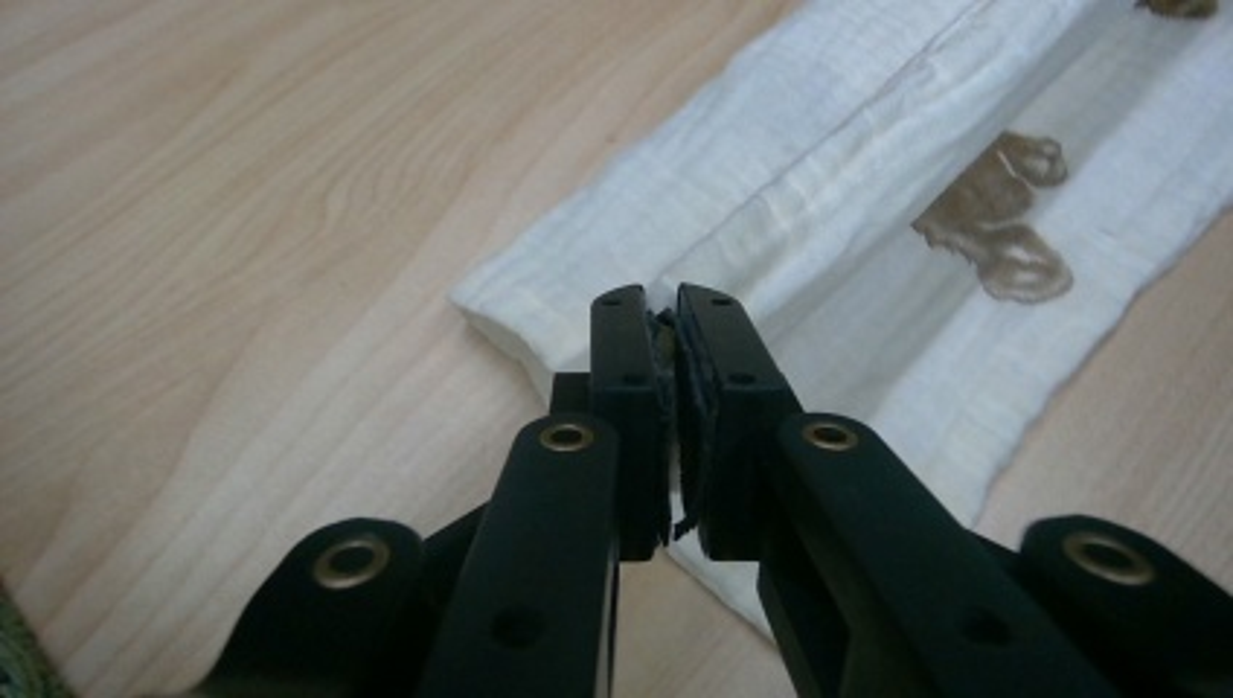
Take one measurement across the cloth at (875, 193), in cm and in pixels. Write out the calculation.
True size: about 13.5 cm
Edges: (725, 71), (1079, 359)
Size in pixels = sqrt((1079 - 725)^2 + (359 - 71)^2) = 456 px
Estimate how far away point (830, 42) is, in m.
0.20
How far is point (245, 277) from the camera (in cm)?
18.8
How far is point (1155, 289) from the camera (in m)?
0.18
